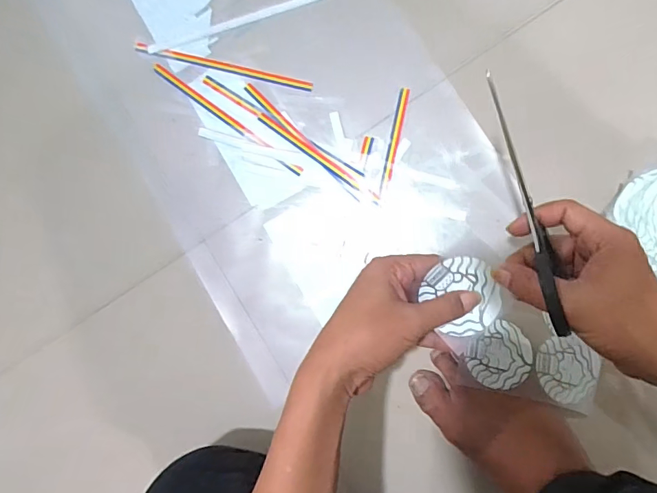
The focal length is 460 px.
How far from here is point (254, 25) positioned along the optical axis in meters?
0.53

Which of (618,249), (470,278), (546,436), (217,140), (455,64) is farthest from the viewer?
(217,140)

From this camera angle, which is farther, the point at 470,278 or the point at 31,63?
the point at 31,63

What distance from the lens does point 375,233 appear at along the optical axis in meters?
0.50

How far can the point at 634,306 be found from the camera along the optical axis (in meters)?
0.29

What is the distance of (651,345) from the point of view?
0.29 meters

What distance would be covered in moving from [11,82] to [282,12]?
1.012ft

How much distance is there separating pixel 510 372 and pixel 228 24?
499mm

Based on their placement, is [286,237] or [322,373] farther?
[286,237]

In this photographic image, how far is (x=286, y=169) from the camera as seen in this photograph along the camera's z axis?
1.722 feet

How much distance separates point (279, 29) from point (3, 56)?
0.994 ft

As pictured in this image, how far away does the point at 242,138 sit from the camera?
533 mm

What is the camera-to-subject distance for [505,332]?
46.2 cm

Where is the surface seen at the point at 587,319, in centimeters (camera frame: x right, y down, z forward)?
(18.4, 5.2, 31.2)

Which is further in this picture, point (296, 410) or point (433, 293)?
point (433, 293)

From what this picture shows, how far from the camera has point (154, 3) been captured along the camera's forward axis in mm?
556

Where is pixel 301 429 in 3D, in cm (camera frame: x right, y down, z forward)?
(-1.7, 12.5, 31.8)

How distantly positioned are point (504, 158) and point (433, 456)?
0.33m

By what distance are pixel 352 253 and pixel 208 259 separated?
0.17 meters

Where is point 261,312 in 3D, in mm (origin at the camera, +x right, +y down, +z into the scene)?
(-75, 74, 527)

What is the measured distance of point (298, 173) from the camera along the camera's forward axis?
1.717 feet

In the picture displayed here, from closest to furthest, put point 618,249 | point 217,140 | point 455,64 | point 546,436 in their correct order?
point 618,249 < point 546,436 < point 455,64 < point 217,140

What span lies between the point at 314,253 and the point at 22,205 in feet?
1.05
